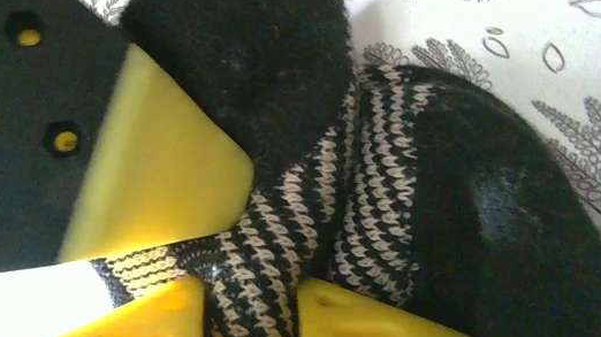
| finger-to-striped sock at <427, 201> gap | 4.2 centimetres |
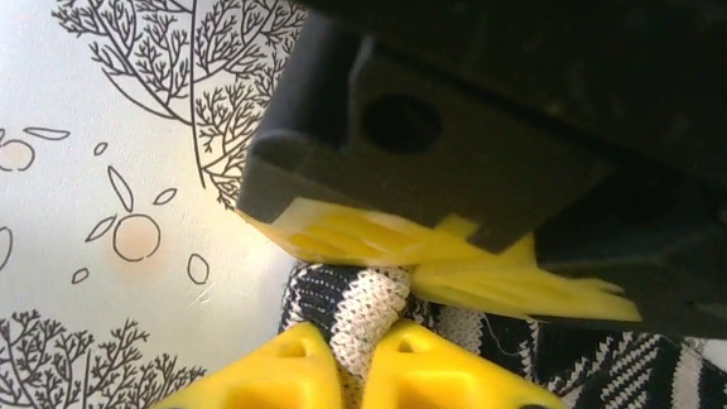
| finger-to-black-and-cream sock at <372, 317> gap | 1.5 centimetres |
